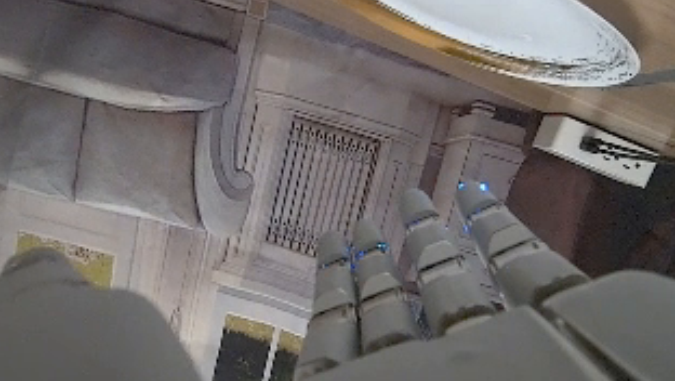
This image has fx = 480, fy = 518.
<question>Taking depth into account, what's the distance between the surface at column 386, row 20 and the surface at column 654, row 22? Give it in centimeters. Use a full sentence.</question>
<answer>In the real scene, the surface at column 386, row 20 and the surface at column 654, row 22 are separated by 25.3 cm, point to point.</answer>
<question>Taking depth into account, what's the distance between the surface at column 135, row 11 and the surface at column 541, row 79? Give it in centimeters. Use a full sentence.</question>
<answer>In the real scene, the surface at column 135, row 11 and the surface at column 541, row 79 are separated by 56.7 cm, point to point.</answer>
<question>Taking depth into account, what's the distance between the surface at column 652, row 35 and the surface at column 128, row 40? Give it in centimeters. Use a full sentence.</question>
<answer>In the real scene, the surface at column 652, row 35 and the surface at column 128, row 40 are separated by 65.2 cm, point to point.</answer>
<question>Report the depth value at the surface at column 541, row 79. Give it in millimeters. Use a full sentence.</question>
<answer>Looking through the camera, the surface at column 541, row 79 is about 453 mm away.</answer>
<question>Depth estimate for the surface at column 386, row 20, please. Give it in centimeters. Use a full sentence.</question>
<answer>The surface at column 386, row 20 lies at roughly 49.5 cm from the camera.</answer>
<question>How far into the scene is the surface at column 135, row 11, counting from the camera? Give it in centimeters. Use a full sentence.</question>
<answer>Measured from the camera, the surface at column 135, row 11 is 70.9 cm away.</answer>
